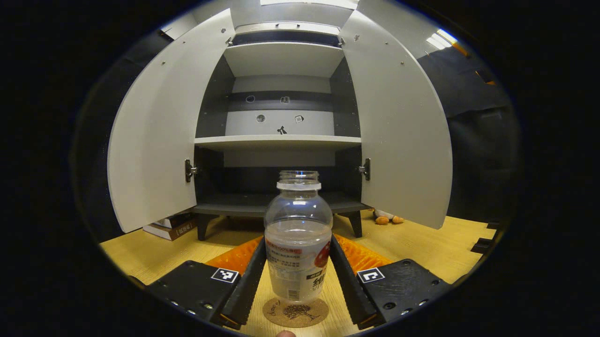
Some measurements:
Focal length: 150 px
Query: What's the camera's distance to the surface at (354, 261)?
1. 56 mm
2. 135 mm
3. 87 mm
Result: 3
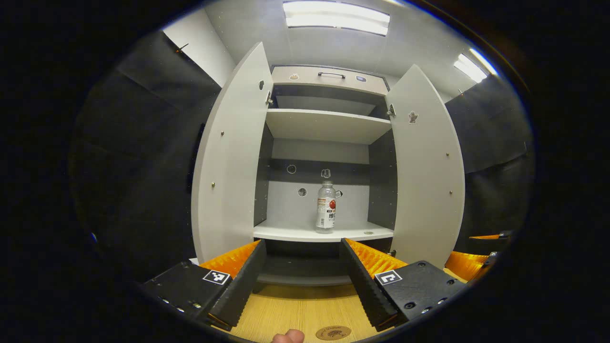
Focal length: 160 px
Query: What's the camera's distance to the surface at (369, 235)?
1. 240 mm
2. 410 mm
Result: 2
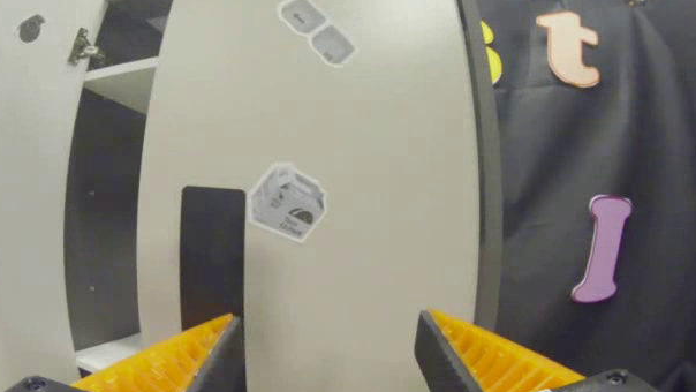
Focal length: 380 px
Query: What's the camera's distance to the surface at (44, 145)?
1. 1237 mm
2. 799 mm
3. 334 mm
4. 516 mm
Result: 3
